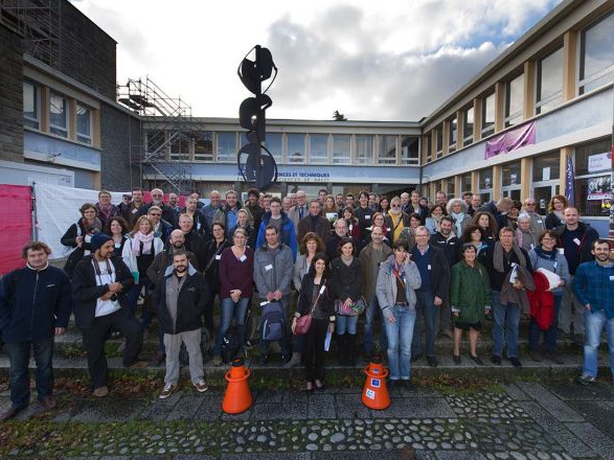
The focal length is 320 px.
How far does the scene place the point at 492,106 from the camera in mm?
15212

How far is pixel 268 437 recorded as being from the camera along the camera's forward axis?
3.28 m

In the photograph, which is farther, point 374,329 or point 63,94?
point 63,94

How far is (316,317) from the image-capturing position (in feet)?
13.3

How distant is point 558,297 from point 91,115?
22039 mm

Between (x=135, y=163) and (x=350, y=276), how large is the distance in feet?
70.8

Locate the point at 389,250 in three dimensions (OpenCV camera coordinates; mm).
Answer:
(1204, 295, 4565)

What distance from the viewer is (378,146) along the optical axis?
2360cm

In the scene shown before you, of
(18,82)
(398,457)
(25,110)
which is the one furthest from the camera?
(25,110)

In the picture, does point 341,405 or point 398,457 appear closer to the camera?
point 398,457

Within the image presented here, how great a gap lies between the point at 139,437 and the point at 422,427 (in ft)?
9.73

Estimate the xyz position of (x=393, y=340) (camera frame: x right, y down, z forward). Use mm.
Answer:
(1121, 1417, 4044)

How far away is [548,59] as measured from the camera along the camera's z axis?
456 inches

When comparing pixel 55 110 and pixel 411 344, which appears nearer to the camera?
pixel 411 344

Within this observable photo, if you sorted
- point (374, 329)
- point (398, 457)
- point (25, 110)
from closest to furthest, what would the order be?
point (398, 457) < point (374, 329) < point (25, 110)

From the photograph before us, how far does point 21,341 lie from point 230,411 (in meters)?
2.51

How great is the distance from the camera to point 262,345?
14.9ft

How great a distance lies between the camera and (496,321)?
178 inches

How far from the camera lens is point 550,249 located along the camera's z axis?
4519mm

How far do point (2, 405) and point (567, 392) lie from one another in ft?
23.0

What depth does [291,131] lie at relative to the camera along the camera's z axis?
77.5ft

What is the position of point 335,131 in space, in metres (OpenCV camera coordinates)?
(2.14, -7.37, 23.61)

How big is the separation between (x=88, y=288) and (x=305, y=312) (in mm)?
2709
